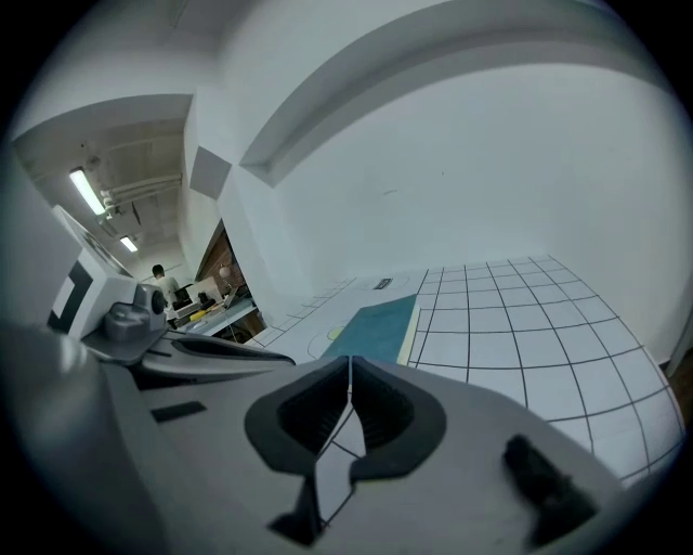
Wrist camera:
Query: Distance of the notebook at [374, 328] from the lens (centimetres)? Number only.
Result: 27.5
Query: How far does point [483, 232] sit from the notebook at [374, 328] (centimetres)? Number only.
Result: 42.1
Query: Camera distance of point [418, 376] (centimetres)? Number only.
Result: 6.9
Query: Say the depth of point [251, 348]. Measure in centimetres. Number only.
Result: 11.8
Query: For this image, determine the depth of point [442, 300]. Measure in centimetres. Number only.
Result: 32.1
